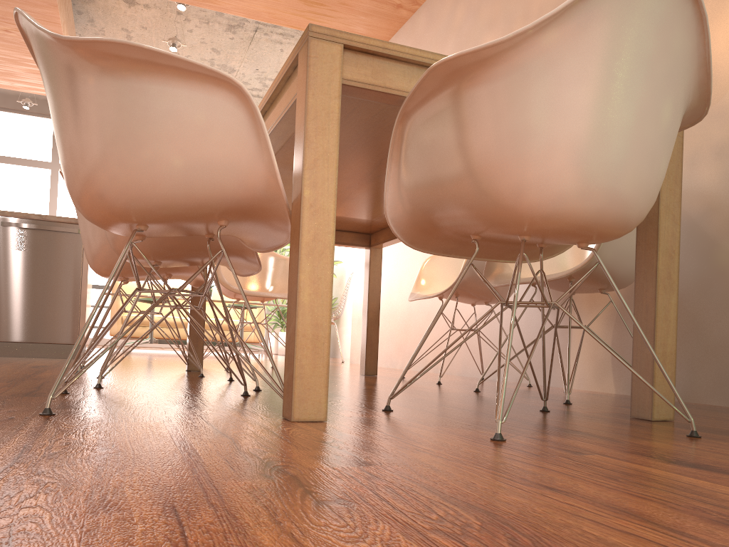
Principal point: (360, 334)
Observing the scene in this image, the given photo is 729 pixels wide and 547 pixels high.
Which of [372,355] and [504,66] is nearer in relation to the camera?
[504,66]

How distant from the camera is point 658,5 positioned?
3.79 ft

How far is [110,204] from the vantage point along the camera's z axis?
52.7 inches

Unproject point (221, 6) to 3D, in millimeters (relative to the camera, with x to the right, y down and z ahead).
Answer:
(-1087, -2587, 4951)

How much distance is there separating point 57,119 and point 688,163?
7.38 ft

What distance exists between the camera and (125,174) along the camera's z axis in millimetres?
1296

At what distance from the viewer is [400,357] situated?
4.87 meters

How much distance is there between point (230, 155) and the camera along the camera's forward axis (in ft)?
4.36

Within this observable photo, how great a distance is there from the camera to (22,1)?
4688 mm

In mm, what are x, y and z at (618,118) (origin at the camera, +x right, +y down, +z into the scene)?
(491, -410, 1193)

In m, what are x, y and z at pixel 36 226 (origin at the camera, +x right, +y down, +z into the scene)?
(-2.01, -0.67, 3.90)

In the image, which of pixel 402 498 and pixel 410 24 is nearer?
pixel 402 498

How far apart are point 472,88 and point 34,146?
8857 mm

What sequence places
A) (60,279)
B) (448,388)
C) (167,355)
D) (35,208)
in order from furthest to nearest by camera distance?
(35,208) → (167,355) → (60,279) → (448,388)

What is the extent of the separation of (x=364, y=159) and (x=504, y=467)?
147 centimetres

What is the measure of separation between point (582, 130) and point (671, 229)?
0.60 m

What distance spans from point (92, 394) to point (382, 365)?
3.65 m

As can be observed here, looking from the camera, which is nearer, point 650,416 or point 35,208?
point 650,416

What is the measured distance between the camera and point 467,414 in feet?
5.13

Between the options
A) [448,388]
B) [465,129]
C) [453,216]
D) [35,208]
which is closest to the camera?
[465,129]

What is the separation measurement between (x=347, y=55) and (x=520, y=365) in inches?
94.8

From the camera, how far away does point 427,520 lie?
58cm

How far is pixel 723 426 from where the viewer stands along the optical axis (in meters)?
1.56
